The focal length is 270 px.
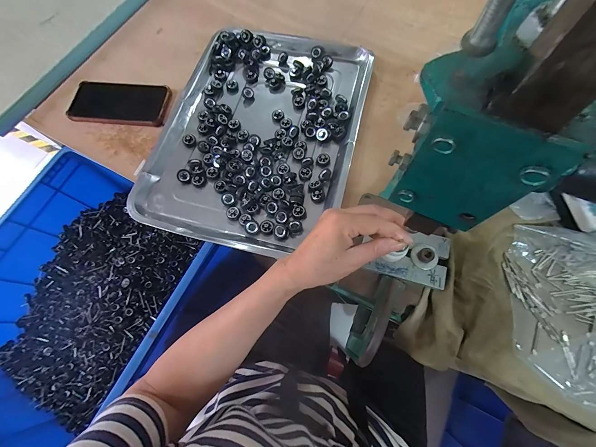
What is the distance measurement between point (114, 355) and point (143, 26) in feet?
2.270

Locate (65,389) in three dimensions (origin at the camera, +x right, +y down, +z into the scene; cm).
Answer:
(-53.0, 38.0, 62.8)

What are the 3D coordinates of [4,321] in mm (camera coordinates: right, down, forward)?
(-757, 253, 710)

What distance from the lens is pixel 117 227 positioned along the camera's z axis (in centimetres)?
77.1

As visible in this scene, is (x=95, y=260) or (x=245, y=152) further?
(x=95, y=260)

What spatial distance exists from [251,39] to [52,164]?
55.3 centimetres

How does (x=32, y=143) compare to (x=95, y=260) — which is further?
(x=32, y=143)

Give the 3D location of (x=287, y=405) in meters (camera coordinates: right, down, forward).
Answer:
(-0.013, 0.233, 0.352)

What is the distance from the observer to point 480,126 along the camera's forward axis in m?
0.110

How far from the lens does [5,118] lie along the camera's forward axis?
0.450 meters

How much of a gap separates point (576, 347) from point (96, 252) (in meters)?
0.922

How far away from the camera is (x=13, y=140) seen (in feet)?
4.962

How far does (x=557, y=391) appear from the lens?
292 mm

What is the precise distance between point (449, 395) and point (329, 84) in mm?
1055

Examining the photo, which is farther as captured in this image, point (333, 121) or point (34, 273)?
point (34, 273)

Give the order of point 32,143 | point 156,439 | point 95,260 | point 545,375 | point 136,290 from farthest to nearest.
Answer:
point 32,143
point 95,260
point 136,290
point 545,375
point 156,439

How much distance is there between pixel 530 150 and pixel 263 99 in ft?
1.371

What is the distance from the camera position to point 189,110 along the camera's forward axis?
0.437m

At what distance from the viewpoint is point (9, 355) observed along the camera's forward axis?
0.709 meters

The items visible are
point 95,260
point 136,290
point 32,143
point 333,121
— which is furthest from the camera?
point 32,143

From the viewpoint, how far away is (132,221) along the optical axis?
771 millimetres

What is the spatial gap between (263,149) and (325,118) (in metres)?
0.106

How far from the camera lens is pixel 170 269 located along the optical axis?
2.143ft
